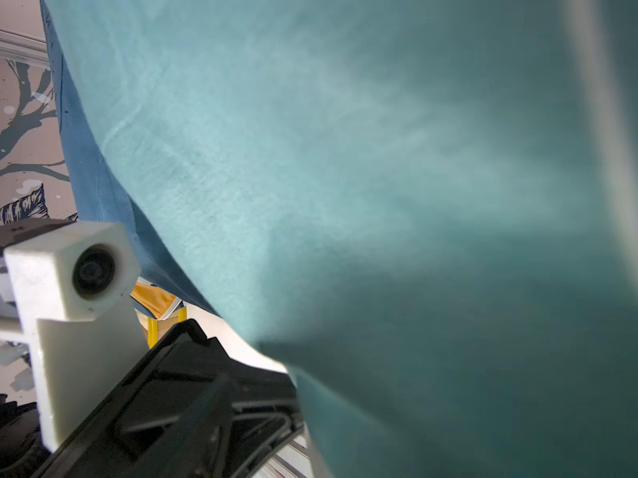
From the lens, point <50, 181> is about 656mm away.
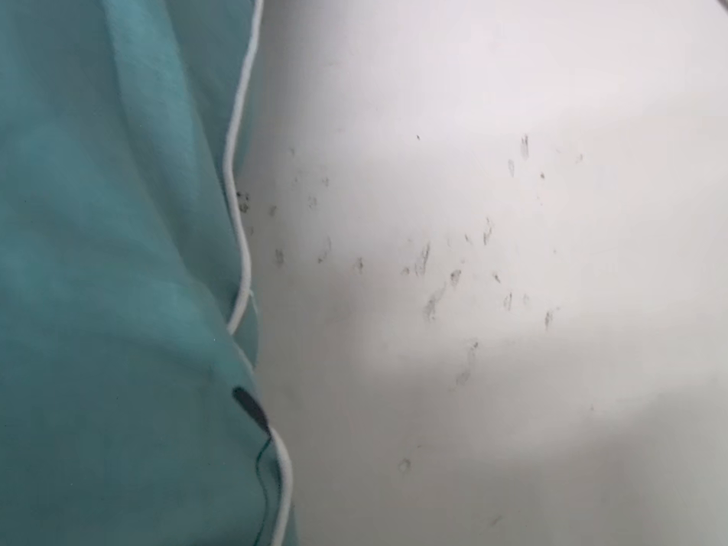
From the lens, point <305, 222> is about 238mm away.
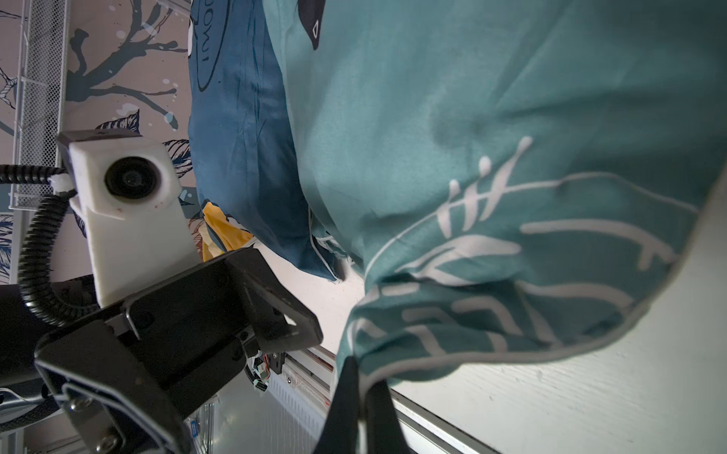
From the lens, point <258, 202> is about 338mm away.
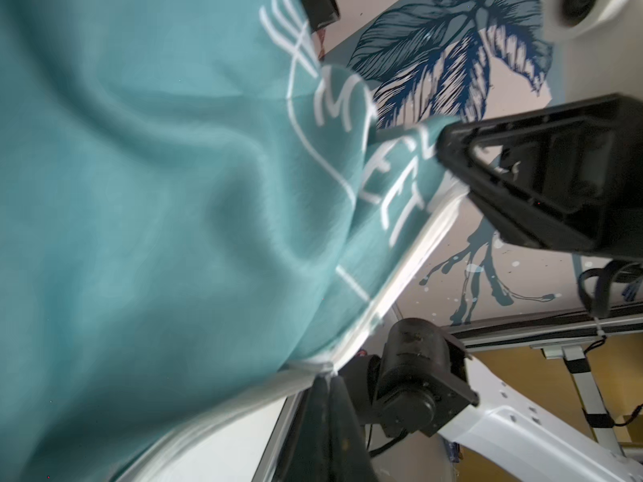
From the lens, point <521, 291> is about 518mm away.
